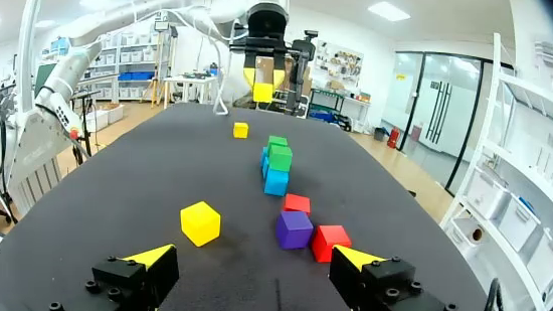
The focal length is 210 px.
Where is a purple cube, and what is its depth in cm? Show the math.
Position in the image: (294, 228)
Edge pixels: (295, 211), (295, 248)
Apparent size = 248 − 211 = 37 px
True size ≈ 4.0 cm
Distance = focal length × true size ÷ apparent size = 210 × 4.0 ÷ 37 = 22.7 cm
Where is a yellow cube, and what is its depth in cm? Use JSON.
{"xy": [200, 220], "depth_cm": 19.7}
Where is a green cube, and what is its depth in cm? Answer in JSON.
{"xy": [281, 156], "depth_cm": 30.7}
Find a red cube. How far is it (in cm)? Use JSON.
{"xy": [330, 236], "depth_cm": 20.8}
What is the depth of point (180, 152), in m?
0.390
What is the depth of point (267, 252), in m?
0.216
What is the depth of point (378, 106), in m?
4.524
